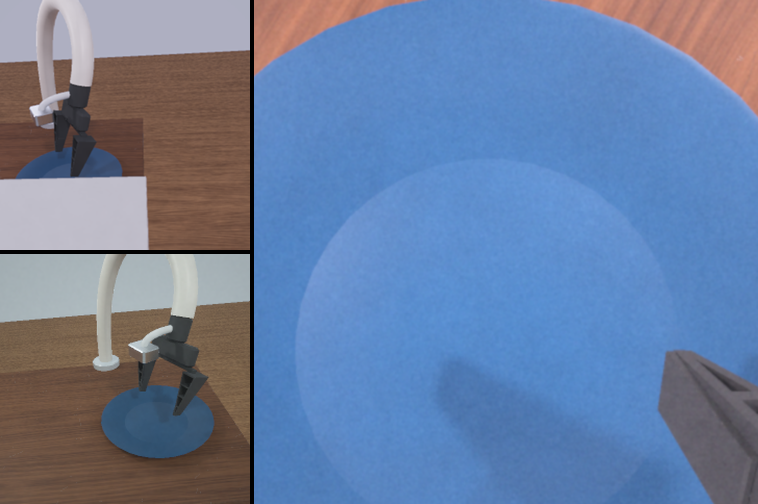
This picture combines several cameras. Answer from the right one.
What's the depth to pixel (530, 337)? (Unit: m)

around 0.171 m

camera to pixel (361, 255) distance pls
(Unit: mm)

around 168 mm

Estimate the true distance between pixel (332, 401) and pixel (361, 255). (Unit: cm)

around 5.6 cm

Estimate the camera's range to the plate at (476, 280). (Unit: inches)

around 6.7 in

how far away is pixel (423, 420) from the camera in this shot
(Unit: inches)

around 6.6 in

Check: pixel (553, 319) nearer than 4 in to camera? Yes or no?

no

